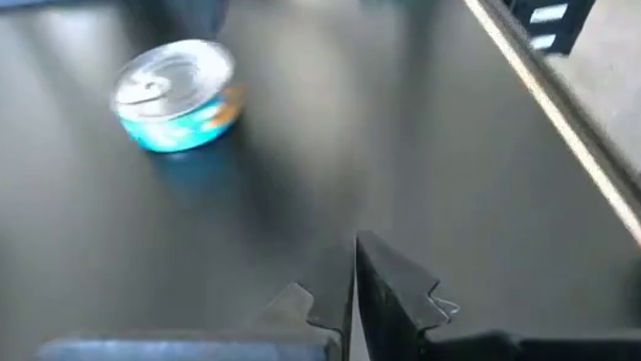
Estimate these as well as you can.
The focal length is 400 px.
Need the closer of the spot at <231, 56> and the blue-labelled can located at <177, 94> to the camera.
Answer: Going with the blue-labelled can located at <177, 94>.
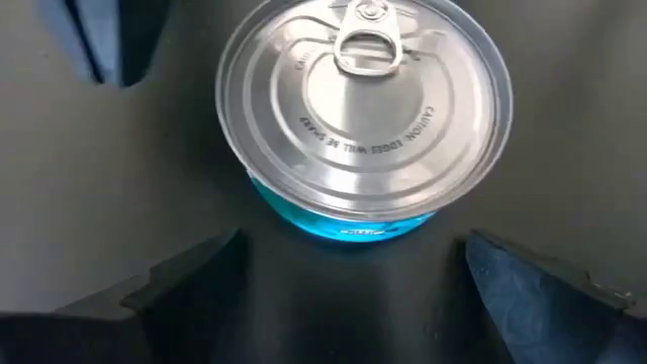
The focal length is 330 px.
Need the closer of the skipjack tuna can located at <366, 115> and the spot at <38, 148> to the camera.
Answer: Going with the skipjack tuna can located at <366, 115>.
